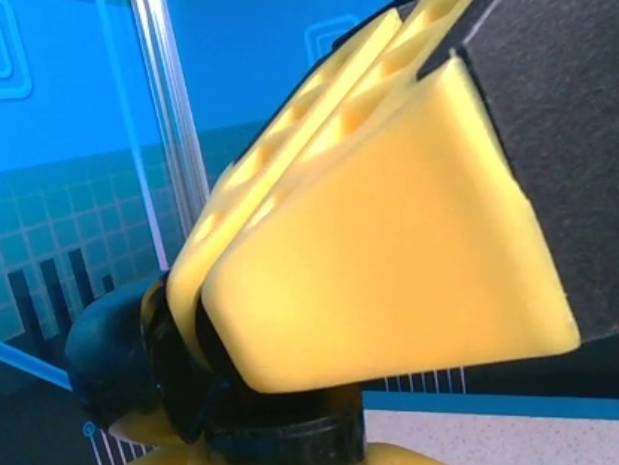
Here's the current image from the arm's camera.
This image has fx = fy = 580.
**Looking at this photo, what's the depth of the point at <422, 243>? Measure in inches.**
2.3 in

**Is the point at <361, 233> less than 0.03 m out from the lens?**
no

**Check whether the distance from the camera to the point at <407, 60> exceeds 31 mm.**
yes

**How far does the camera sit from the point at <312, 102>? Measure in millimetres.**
102 mm

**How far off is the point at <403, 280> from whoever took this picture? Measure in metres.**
0.061 m

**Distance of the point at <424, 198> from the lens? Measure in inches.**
2.3 in

